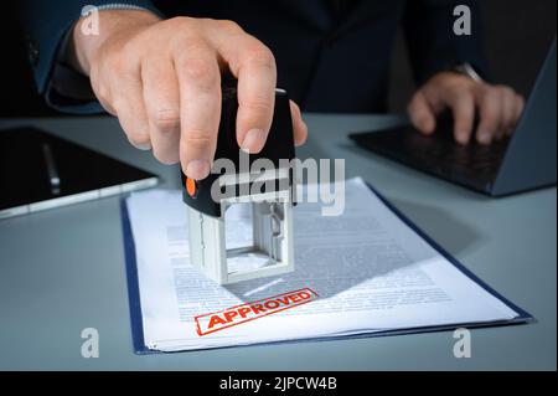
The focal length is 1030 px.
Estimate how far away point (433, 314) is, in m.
0.556
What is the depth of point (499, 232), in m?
0.688
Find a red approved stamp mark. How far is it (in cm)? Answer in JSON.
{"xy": [252, 310], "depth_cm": 55.8}
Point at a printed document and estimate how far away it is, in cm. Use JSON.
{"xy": [327, 276], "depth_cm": 60.0}
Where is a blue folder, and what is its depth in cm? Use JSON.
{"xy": [422, 329], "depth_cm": 54.3}
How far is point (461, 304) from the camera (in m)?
0.567
